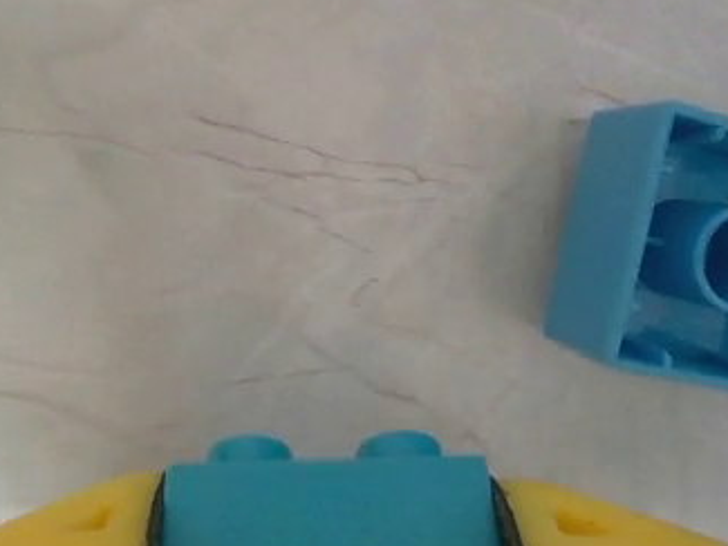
depth reading for the point at x=12, y=198	10.9 cm
estimated depth of the point at x=379, y=535	8.1 cm
3D dist the point at x=630, y=97 to the point at x=379, y=535	7.5 cm
the point at x=630, y=97 observed depth	12.4 cm
the point at x=12, y=198–the point at x=308, y=79 distance	4.1 cm
line length the point at x=229, y=59 to the point at x=469, y=72	3.3 cm
